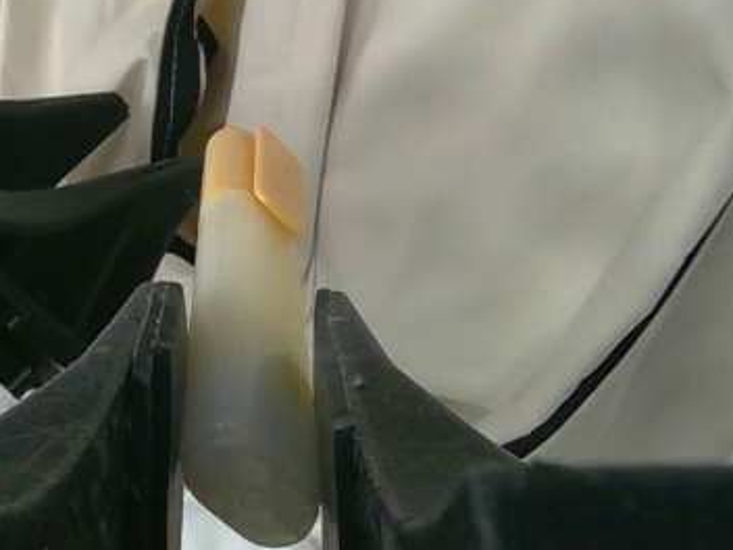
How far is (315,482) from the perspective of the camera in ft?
0.450

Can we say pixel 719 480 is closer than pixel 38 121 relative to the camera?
Yes

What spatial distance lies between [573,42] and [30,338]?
0.186 m

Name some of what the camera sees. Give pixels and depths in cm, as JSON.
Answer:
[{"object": "orange cap", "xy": [253, 167], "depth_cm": 19.5}, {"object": "whitish tube", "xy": [242, 232], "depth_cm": 17.5}, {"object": "bag", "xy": [586, 3], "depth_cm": 26.9}]

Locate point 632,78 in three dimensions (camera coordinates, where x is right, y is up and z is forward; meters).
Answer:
(0.073, 0.055, 0.254)

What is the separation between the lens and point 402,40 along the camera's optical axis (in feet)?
1.015

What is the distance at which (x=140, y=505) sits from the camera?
0.099 meters

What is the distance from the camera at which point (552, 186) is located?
28.3cm

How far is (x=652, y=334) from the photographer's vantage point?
27.7 centimetres

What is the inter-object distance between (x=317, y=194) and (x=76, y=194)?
0.094m

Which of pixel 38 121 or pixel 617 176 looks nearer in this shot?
pixel 617 176

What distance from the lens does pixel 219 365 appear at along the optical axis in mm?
141

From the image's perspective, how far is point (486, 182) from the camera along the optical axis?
0.987 feet

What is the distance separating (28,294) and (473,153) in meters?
0.149

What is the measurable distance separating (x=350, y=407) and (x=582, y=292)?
0.649 ft

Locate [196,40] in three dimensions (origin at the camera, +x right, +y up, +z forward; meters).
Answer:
(-0.063, 0.086, 0.323)

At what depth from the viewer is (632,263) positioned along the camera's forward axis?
9.26 inches

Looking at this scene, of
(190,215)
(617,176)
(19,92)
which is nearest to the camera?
(617,176)
